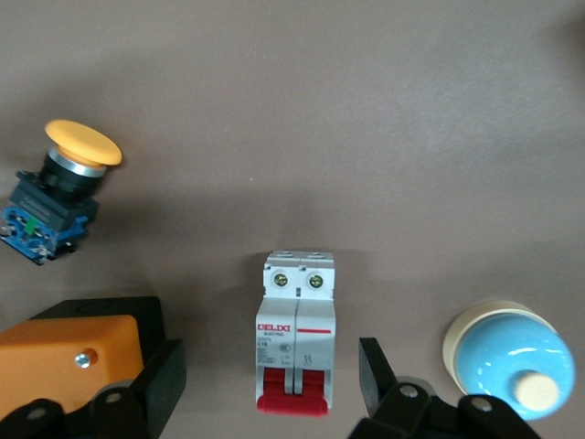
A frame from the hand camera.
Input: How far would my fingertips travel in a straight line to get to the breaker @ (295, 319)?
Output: approximately 20 millimeters
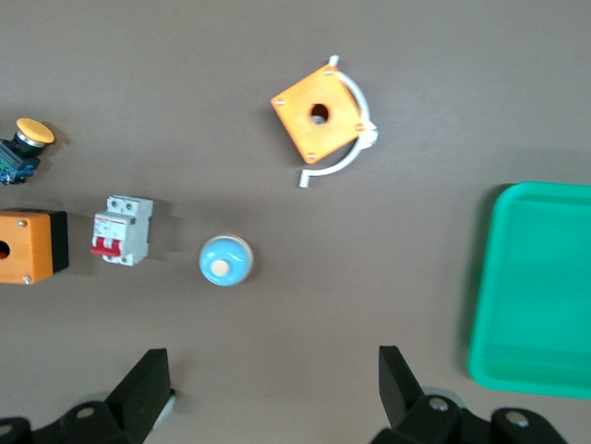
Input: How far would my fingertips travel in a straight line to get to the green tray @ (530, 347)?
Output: approximately 449 millimeters
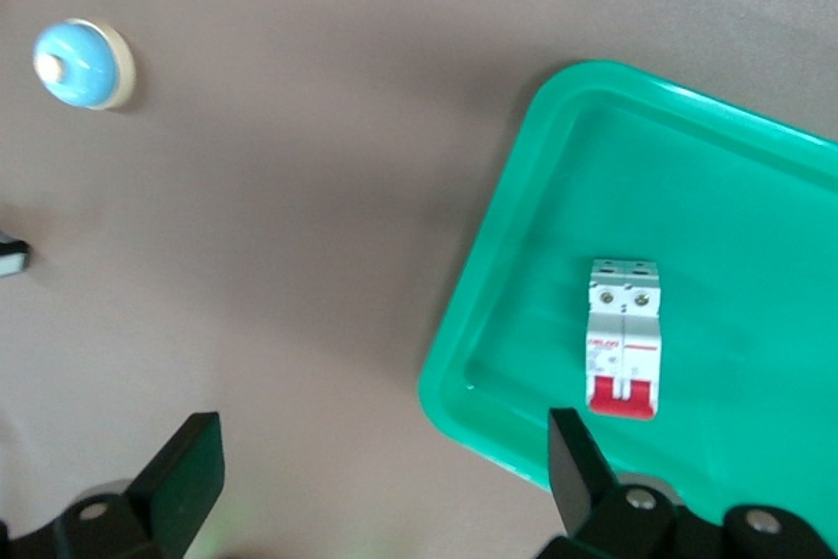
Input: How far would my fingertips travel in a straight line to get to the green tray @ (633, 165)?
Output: approximately 215 millimeters
